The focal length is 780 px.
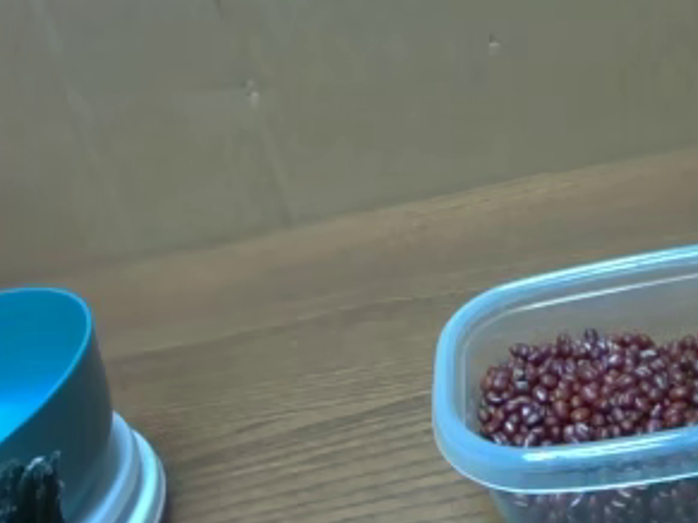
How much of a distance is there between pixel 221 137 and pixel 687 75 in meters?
0.371

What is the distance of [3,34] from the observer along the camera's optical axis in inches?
24.54

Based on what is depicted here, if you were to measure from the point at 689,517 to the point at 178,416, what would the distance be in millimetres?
295

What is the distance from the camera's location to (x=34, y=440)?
0.308 meters

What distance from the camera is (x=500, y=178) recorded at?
2.056ft

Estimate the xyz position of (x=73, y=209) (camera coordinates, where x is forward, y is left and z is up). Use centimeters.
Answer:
(68.9, 23.0, 4.5)

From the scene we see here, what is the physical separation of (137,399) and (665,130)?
43.1 centimetres

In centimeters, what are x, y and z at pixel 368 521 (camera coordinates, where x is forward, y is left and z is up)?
(35.0, -1.0, -11.4)

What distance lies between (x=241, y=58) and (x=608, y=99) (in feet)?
0.942

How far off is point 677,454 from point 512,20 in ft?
1.335

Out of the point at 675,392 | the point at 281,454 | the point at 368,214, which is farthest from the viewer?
the point at 368,214

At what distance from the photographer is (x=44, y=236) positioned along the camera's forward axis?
2.309 feet

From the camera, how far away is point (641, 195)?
0.535m

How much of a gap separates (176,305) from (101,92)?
185mm

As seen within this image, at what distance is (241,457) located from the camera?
416mm

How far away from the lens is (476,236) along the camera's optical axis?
55.4cm

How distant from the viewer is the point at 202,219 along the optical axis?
677 mm

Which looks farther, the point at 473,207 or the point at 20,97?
the point at 20,97

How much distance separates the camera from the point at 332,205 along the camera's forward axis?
0.656 metres

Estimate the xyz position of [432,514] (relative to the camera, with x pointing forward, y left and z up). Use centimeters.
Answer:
(34.2, -3.7, -11.0)

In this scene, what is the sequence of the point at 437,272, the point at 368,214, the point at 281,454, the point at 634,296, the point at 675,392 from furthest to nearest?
the point at 368,214, the point at 437,272, the point at 281,454, the point at 634,296, the point at 675,392

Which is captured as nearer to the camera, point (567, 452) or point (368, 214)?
point (567, 452)

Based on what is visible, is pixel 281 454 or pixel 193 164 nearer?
pixel 281 454
